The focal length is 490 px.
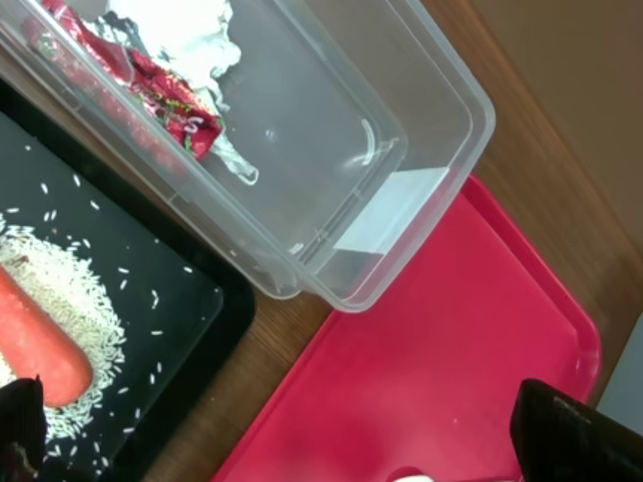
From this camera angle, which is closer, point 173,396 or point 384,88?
point 173,396

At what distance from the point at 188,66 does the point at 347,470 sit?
33.0 cm

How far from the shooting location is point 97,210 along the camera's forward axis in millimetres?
306

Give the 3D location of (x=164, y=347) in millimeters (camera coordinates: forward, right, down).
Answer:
(326, -108, 73)

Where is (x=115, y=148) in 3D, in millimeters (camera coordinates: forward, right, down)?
(311, -138, -62)

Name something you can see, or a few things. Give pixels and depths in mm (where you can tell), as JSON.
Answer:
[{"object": "black tray", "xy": [162, 286], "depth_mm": 326}, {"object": "carrot", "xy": [6, 314], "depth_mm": 254}, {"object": "clear tub", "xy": [430, 106]}, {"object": "wrapper", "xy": [140, 91]}]

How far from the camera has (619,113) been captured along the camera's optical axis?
0.48m

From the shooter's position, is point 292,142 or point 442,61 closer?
point 442,61

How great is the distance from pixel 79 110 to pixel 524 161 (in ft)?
1.38

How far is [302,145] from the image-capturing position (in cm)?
38.1

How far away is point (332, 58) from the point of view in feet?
1.28

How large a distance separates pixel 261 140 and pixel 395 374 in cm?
22.6

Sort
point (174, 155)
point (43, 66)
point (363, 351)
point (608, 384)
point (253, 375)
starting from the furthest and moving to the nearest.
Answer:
point (608, 384) > point (363, 351) > point (253, 375) > point (43, 66) > point (174, 155)

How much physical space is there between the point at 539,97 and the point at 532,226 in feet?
0.45

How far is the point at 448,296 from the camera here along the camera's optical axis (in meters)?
0.45

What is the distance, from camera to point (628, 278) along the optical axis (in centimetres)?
59.1

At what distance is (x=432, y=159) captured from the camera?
1.187ft

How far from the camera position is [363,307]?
282 millimetres
